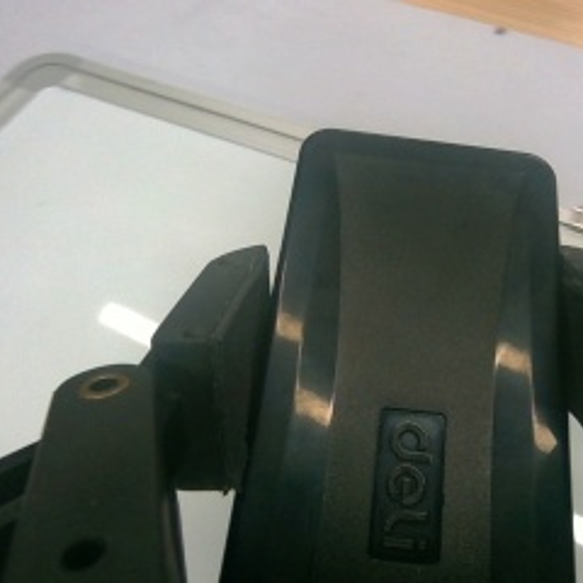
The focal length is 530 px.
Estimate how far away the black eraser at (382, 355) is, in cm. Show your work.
Actual span: about 4.3 cm
Edge pixels: (270, 355), (557, 355)
Span in the image = 557 - 270 = 287 px
Distance = focal length * actual span / span in the image = 530 * 4.3 / 287 = 7.9 cm
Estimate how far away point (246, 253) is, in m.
0.093
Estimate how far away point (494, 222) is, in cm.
8.5
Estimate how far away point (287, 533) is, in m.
0.069
